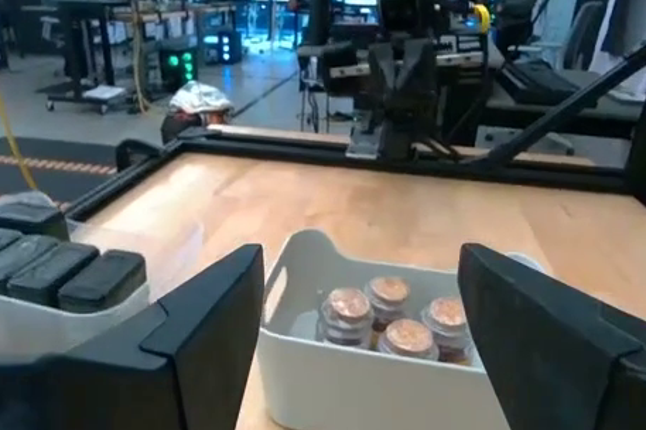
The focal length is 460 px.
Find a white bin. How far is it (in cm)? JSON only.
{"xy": [348, 393], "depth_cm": 27.1}
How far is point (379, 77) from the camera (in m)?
0.506
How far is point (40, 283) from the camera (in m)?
0.285
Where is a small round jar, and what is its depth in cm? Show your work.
Pixel: (345, 313)
Opposite edges: (320, 314), (372, 319)
Size in pixels = √((372 - 320)² + (319 - 314)²) = 52 px
Actual size ≈ 3.7 cm
Distance = focal length × actual size / size in pixels = 460 × 3.7 / 52 = 32.7 cm
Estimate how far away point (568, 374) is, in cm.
6.7
